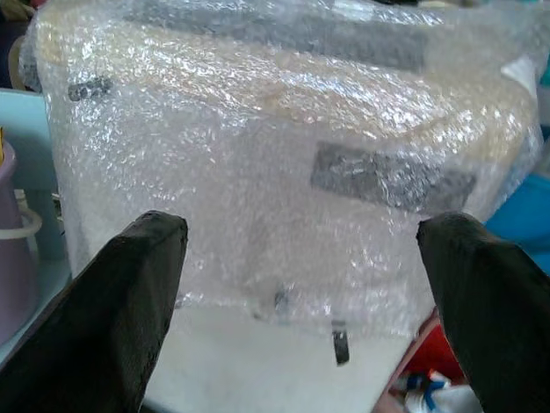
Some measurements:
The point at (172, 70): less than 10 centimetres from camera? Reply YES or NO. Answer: NO
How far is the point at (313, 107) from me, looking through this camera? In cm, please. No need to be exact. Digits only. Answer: 30
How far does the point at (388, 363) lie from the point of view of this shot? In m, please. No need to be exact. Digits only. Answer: 0.40
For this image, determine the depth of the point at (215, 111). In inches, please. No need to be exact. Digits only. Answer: 13
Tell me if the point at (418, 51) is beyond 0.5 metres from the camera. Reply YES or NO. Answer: NO
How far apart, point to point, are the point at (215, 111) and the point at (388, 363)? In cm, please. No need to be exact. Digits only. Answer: 33
